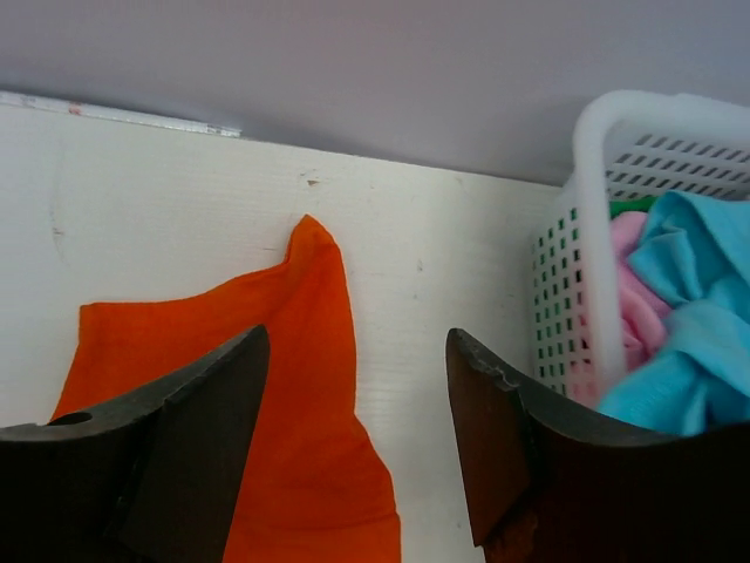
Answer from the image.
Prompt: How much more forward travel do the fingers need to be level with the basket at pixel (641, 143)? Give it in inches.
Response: Something like 4.9 in.

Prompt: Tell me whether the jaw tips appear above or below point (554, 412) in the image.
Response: In the image, the jaw tips are above point (554, 412).

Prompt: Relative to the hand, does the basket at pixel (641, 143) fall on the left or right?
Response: Right, judging by the image.

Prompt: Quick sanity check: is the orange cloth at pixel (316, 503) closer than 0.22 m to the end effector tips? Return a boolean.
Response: true

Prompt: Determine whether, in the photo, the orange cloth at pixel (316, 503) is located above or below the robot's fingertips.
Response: The orange cloth at pixel (316, 503) appears below the robot's fingertips in the photo.

